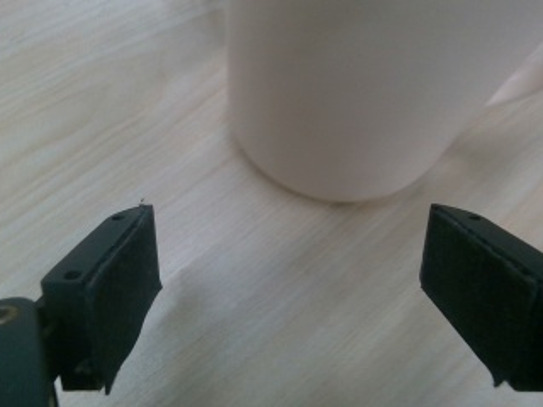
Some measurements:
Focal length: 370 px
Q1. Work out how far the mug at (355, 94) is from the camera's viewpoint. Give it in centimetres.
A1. 8.5 centimetres

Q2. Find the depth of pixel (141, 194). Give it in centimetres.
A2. 13.6 centimetres

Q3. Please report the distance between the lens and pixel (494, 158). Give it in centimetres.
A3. 15.5 centimetres

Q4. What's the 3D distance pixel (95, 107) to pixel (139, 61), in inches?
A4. 1.2 inches

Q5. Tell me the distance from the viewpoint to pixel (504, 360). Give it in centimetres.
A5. 7.2 centimetres

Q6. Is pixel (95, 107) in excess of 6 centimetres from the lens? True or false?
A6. True

